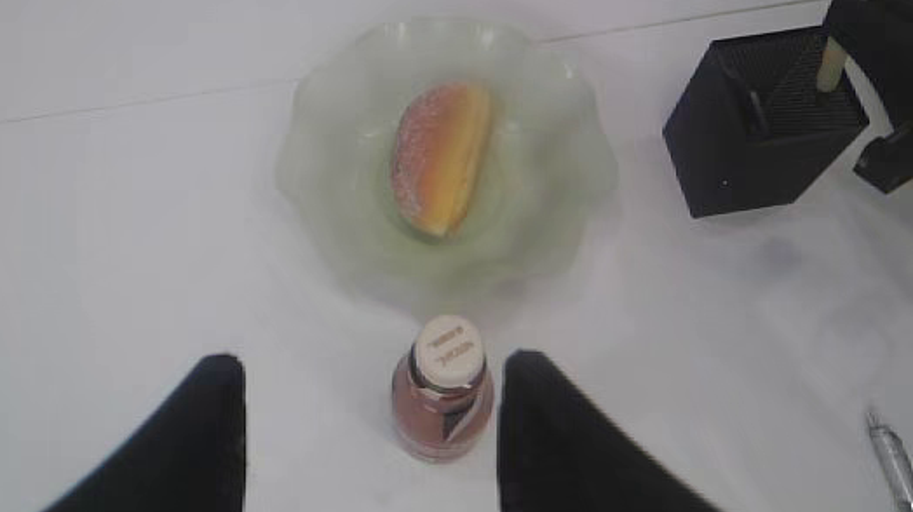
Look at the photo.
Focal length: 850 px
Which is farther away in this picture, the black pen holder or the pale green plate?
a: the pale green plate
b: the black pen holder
a: the pale green plate

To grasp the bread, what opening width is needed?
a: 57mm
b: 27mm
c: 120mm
a: 57mm

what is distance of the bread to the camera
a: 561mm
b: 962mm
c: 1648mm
a: 561mm

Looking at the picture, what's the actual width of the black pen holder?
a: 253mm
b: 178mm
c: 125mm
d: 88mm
c: 125mm

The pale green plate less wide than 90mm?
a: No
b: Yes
a: No

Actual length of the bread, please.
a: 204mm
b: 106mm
b: 106mm

